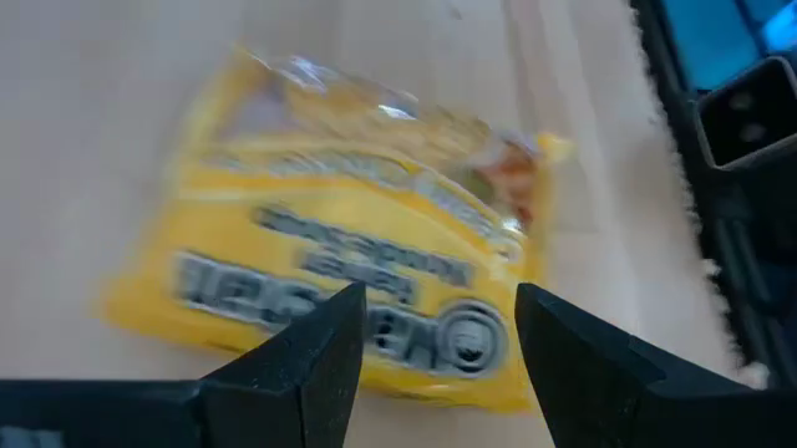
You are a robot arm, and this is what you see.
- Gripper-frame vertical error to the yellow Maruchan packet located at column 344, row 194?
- 0.8 inches up
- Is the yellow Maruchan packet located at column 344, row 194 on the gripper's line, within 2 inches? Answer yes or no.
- yes
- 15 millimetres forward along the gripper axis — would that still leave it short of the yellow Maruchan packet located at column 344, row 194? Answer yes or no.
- yes
